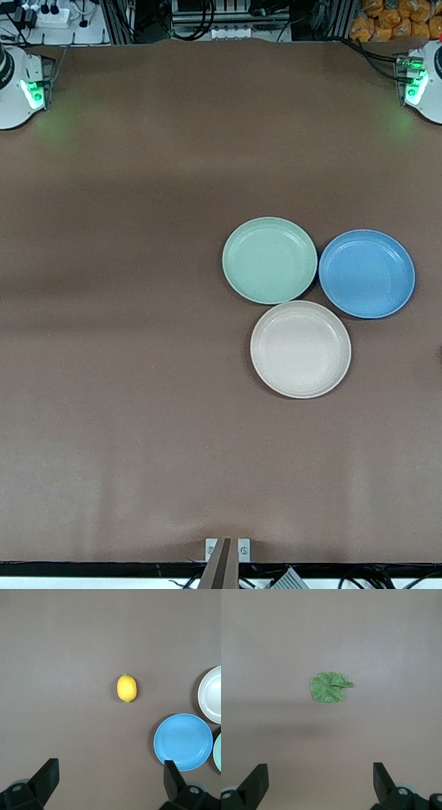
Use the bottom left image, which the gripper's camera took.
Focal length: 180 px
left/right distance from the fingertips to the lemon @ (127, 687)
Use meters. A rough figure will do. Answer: 0.02 m right.
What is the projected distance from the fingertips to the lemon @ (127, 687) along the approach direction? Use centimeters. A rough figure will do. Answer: It's 39 cm.
